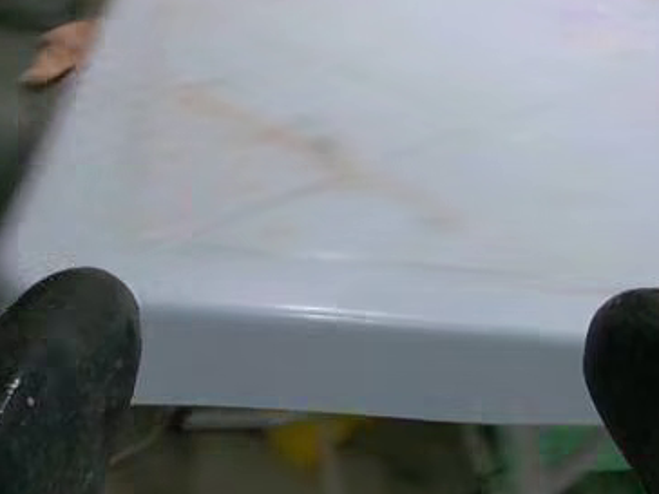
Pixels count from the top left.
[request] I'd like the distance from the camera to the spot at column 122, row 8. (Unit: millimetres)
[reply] 462 millimetres, roughly.
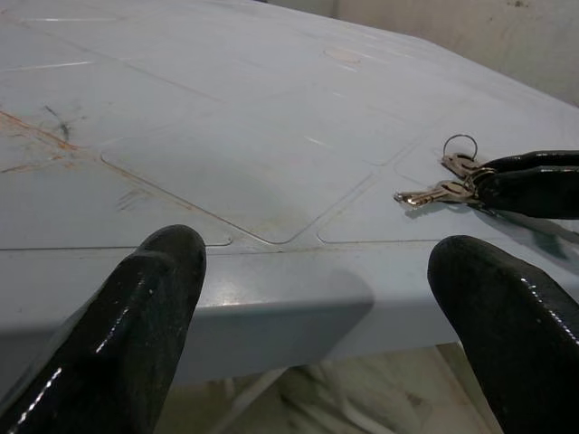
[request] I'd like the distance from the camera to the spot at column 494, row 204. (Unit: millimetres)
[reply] 214 millimetres, roughly.
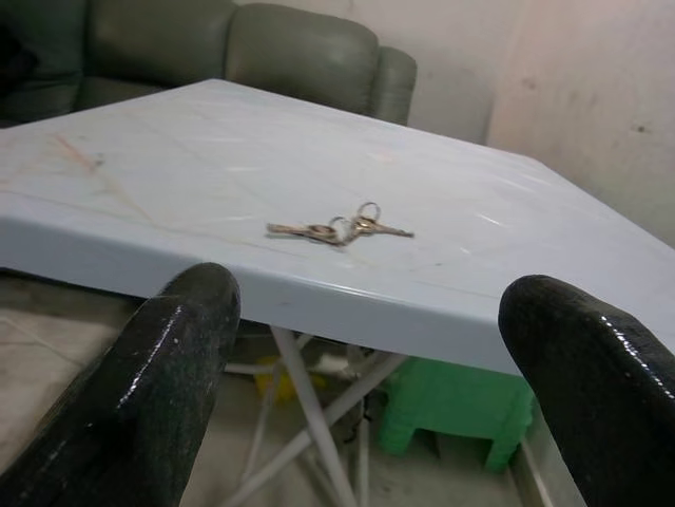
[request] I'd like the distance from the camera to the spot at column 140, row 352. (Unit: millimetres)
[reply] 63 millimetres, roughly.
